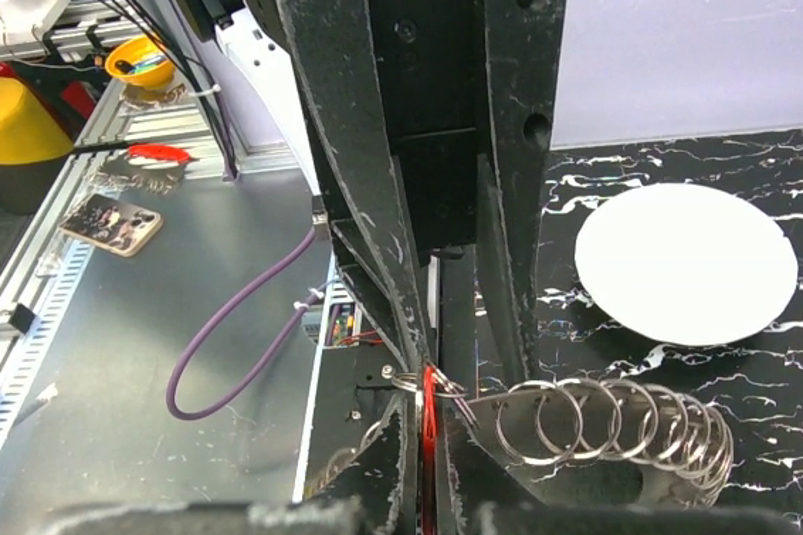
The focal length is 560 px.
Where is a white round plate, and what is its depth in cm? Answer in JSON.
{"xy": [680, 260], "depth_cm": 58.5}
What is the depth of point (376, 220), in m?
0.15
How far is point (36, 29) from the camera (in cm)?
104.9
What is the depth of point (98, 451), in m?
0.56
